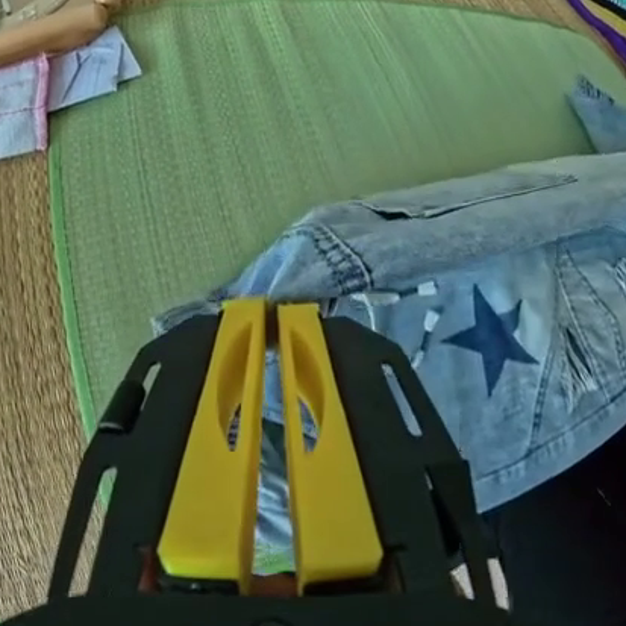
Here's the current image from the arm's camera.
At what distance from the camera does the spot at pixel (490,420) appear? Reply in plain English.
The distance between the camera and the spot at pixel (490,420) comes out to 42 centimeters.
So how far away from us is the spot at pixel (141,252) in this picture? Reply in plain English.
The picture puts the spot at pixel (141,252) at a depth of 40 centimeters.
Distance from the spot at pixel (578,309) to the spot at pixel (141,252)? Reply in plain English.
Going straight from the spot at pixel (141,252) to the spot at pixel (578,309) covers 53 centimeters.
What's the z-distance of the spot at pixel (434,73) from the camera? Reply in plain English.
From the lens, the spot at pixel (434,73) is about 58 centimeters away.
Give me the range from the camera to the spot at pixel (578,309). Reply in plain English.
In this image, the depth of the spot at pixel (578,309) is roughly 50 centimeters.
please estimate depth for the spot at pixel (191,243)
Reply in plain English.
The distance from the camera to the spot at pixel (191,243) is 42 centimeters.
